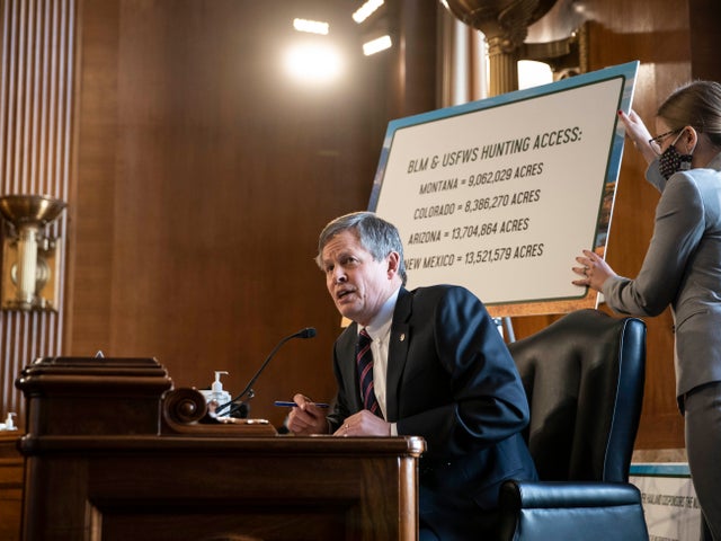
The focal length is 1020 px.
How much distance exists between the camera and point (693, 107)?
8.15 feet

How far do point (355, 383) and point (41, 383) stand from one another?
1.31 metres

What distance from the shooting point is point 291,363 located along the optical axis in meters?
6.17

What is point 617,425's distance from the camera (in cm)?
221

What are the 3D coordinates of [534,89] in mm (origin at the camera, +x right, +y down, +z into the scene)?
(621, -646, 3650)

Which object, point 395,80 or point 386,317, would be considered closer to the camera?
point 386,317

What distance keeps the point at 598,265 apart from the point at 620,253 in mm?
1544

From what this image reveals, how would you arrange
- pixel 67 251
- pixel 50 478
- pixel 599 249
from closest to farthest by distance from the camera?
pixel 50 478 < pixel 599 249 < pixel 67 251

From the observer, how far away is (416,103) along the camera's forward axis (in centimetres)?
622

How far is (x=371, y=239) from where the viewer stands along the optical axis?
2.52 metres

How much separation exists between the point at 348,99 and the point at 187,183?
1175mm

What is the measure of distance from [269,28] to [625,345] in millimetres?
4705

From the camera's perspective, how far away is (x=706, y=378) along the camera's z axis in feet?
7.30

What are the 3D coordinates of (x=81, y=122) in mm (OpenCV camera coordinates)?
(-1675, -890, 6141)

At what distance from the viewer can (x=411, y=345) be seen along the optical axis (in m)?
2.24

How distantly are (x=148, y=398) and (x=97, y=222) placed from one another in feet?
16.4

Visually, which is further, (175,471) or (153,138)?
(153,138)

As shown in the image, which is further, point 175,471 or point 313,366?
point 313,366

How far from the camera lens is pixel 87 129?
20.1ft

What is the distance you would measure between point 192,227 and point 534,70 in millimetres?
2255

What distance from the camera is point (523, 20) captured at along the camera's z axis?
4.63 meters

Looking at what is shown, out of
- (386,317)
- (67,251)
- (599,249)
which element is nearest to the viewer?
(386,317)

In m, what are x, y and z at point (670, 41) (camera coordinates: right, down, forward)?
(1.24, -0.92, 4.09)
